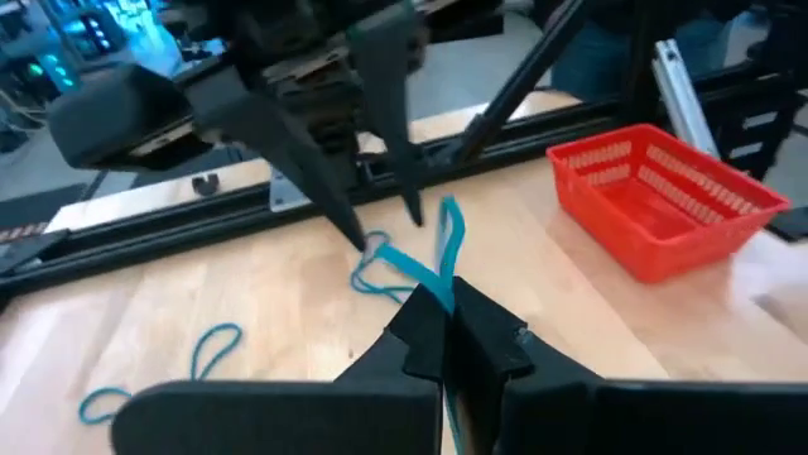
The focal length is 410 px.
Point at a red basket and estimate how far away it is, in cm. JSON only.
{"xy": [669, 207], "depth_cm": 38.1}
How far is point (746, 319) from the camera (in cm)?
28.5
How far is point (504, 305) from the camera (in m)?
0.326
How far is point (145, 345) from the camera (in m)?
0.345
